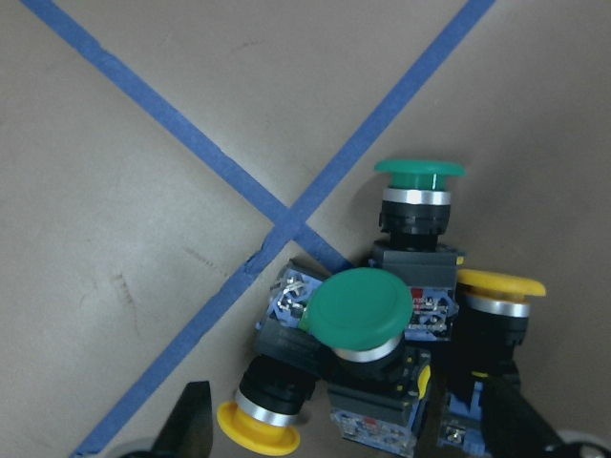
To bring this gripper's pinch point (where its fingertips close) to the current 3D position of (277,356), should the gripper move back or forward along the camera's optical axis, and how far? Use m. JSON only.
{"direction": "forward", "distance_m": 0.027}

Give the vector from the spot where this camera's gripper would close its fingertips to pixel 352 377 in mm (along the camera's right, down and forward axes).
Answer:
(5, 1, 17)

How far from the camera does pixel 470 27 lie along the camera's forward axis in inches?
8.23

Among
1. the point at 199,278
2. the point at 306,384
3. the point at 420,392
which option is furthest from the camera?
the point at 199,278

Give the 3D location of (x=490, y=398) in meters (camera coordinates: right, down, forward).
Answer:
(0.057, 0.052, 0.138)

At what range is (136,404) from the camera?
216 millimetres

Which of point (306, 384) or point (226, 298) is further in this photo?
point (226, 298)

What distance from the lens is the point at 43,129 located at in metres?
0.206

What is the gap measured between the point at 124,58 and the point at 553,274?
0.755 ft

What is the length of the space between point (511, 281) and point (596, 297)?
6.8cm

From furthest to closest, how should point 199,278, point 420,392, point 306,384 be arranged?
point 199,278
point 306,384
point 420,392

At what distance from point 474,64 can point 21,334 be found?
0.252m

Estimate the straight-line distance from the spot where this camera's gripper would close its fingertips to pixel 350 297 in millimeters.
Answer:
33

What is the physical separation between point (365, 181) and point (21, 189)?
0.533 ft

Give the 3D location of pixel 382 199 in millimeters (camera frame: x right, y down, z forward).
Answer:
(33, -14, 197)

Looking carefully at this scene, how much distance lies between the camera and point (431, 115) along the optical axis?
0.212 meters

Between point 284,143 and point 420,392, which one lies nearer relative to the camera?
point 420,392

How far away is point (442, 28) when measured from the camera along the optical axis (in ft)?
0.685

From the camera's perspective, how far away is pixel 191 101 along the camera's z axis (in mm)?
208

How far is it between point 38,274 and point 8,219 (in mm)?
29

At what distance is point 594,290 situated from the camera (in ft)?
0.719

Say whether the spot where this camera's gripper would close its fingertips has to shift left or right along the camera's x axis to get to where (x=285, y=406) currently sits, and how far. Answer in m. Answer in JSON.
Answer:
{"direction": "left", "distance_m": 0.022}

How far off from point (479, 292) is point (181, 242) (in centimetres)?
13.8

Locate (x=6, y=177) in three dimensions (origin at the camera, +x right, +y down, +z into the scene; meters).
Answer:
(-0.142, -0.025, 0.207)

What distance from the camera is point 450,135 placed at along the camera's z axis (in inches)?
8.37

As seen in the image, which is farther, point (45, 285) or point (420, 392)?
point (45, 285)

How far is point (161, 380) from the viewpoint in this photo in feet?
0.707
